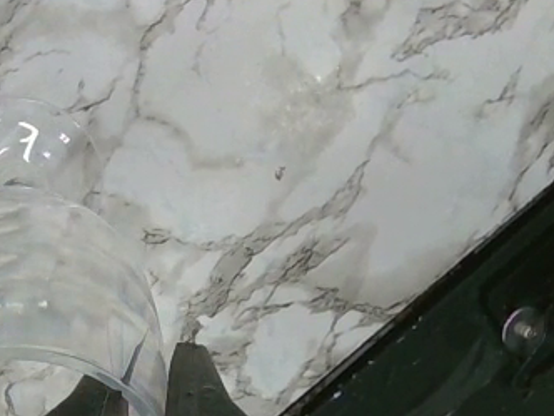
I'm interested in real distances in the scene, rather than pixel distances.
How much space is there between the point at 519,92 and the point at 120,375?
31.7cm

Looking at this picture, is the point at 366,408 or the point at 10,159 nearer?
the point at 10,159

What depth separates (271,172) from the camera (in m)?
0.331

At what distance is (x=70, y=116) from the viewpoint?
0.292 meters

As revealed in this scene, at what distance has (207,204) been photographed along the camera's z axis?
1.056ft

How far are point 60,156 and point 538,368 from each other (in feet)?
0.998

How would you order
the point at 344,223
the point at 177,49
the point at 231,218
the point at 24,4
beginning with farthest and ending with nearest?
1. the point at 344,223
2. the point at 231,218
3. the point at 177,49
4. the point at 24,4

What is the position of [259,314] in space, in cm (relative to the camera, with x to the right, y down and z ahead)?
(-0.9, 5.6, 34.2)

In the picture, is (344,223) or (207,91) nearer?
(207,91)

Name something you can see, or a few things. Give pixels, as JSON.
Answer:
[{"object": "clear wine glass", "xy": [0, 319]}]

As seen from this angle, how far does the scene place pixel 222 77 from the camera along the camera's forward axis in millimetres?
314

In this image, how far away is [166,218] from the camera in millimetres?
315

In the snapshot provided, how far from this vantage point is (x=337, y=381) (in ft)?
1.198

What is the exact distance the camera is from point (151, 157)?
308 millimetres

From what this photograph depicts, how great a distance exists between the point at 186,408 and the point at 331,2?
0.266m

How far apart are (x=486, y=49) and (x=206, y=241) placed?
0.576 feet

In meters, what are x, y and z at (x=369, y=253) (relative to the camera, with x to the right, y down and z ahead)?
(0.049, 0.025, 0.358)

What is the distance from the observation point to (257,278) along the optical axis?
338 mm
